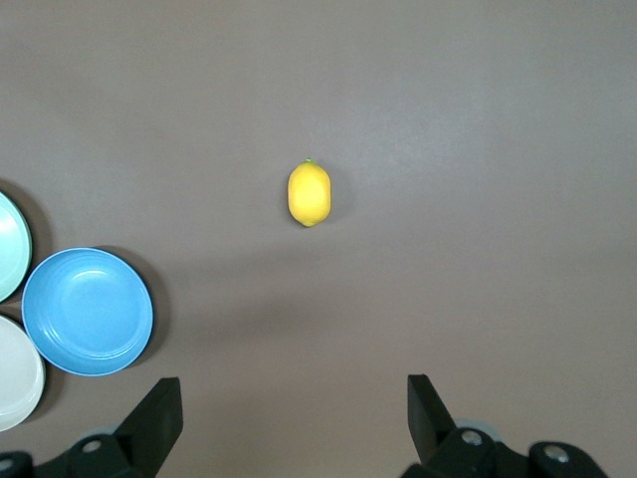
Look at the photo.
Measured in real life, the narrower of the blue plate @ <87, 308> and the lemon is the lemon.
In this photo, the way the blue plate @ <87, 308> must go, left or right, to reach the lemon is right.
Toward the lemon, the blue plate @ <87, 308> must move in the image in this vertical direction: up.
